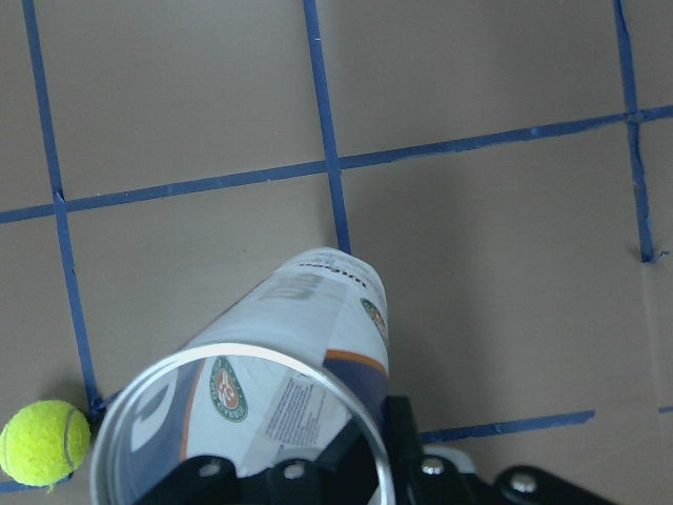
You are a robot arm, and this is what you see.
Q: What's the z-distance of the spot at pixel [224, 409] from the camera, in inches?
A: 7.9 in
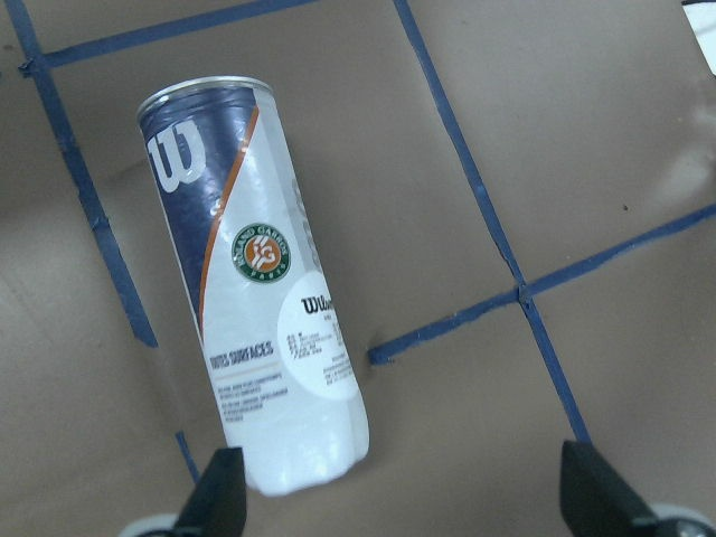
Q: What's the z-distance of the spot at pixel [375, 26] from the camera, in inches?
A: 14.2 in
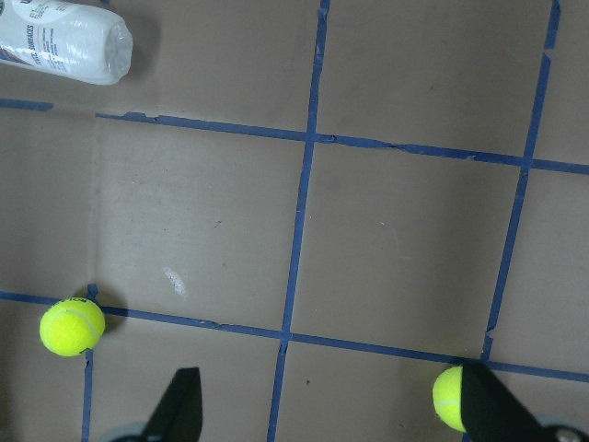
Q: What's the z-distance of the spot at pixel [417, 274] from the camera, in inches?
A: 19.4 in
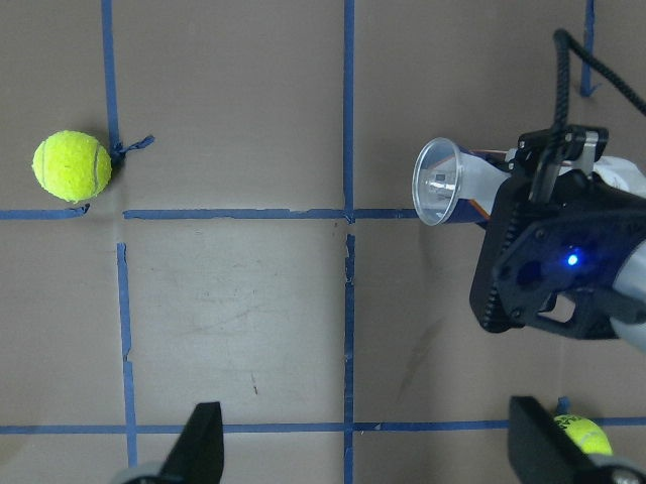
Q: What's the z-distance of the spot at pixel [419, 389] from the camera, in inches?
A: 20.4 in
